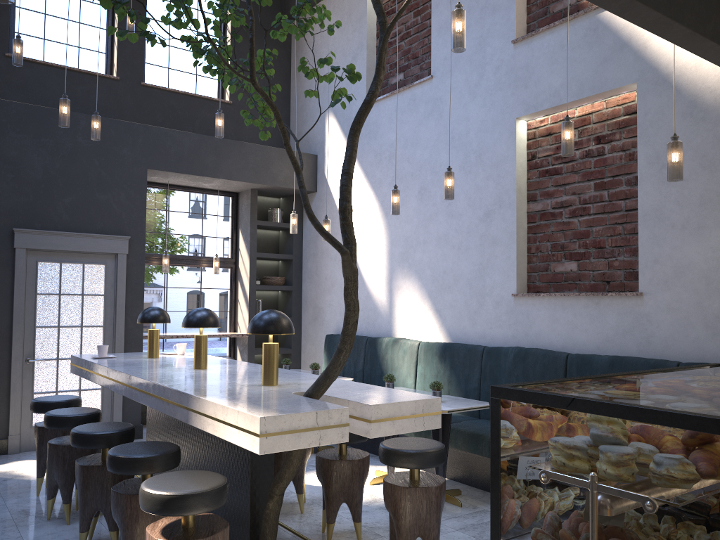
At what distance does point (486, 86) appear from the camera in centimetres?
594

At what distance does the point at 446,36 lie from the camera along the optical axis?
21.1 ft

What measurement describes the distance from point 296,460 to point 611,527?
2.12 meters

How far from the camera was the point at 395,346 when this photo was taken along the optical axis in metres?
6.63

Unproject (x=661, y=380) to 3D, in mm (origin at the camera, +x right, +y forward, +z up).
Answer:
(850, 1756, -295)

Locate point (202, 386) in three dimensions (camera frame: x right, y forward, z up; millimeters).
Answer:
(-851, 3374, -598)

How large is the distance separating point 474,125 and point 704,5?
3764mm

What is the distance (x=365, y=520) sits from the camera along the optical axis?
4.34 m

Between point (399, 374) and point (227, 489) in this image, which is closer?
point (227, 489)

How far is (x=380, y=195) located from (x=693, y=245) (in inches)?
143

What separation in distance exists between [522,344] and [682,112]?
7.30ft

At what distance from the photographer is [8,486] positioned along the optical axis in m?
5.06

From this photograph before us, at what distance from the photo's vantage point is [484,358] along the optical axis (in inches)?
221

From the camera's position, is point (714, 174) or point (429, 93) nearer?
point (714, 174)

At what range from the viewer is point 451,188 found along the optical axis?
193 inches

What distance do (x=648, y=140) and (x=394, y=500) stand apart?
3206mm

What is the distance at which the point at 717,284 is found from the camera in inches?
165

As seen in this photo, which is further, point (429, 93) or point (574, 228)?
point (429, 93)

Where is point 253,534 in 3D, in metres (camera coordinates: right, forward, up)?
(-0.59, 3.44, -1.43)

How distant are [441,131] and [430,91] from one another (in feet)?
1.59

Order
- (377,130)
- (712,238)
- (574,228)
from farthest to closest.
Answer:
(377,130), (574,228), (712,238)

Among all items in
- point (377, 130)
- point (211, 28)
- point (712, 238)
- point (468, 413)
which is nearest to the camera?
point (211, 28)

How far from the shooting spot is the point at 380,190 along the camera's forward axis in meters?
7.22
